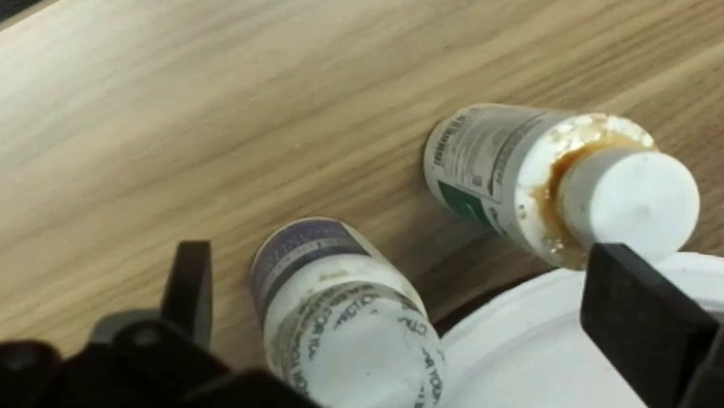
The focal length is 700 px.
1. Does the camera see the point at [569, 122] at a greater distance than the point at [1, 213]?
(A) Yes (B) No
B
2. What's the distance from my viewpoint to the green-labelled bottle at [494, 167]?
(A) 19.8 cm (B) 10.9 cm
A
3. depth from camera for the point at [486, 367]
(A) 26.7 cm (B) 50.2 cm (C) 94.6 cm (D) 14.2 cm
A
4. Are the camera and the point at [228, 28] separated by more than 15 cm?
(A) Yes (B) No
A
5. Which has the larger depth value, the point at [281, 403] or the point at [519, 24]?
(A) the point at [519, 24] (B) the point at [281, 403]
A
6. How far away does the point at [519, 101] sit from the point where this was shot?
(A) 26.1 cm (B) 9.5 cm (C) 15.8 cm (D) 43.2 cm
A
